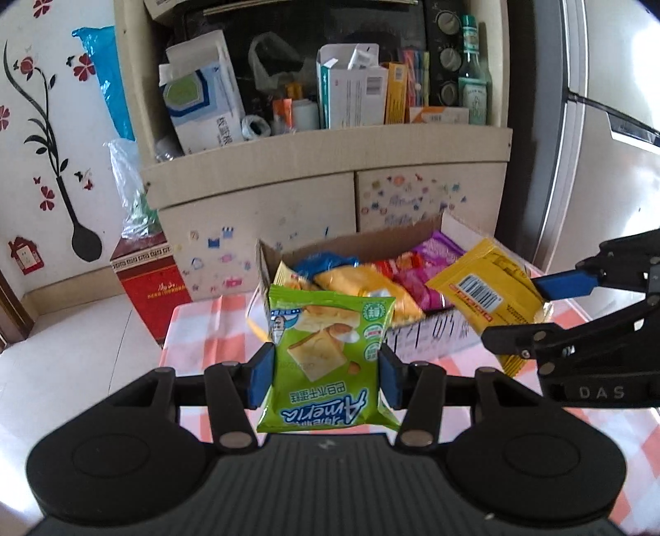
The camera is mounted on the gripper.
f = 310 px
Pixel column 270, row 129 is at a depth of 362 mm.
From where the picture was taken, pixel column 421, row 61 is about 368 mm away.
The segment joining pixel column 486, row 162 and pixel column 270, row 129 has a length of 324 mm.
